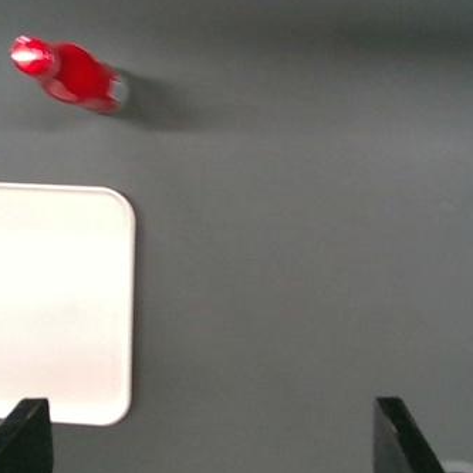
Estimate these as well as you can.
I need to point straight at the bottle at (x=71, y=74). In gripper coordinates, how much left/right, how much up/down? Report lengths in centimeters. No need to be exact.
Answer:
It's 13 cm to the left and 14 cm up.
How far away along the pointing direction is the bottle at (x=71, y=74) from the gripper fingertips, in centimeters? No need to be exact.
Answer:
I'd say 32 cm.
